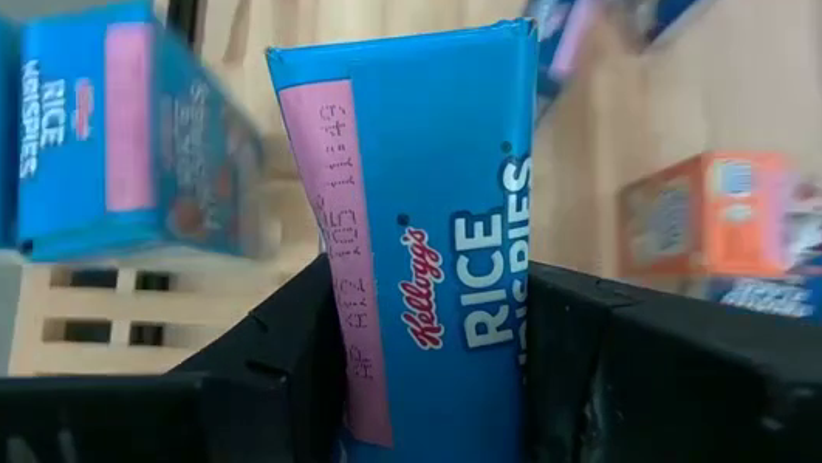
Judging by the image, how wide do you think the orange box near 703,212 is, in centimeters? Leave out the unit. 7.2
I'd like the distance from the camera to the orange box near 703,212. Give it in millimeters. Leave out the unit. 296
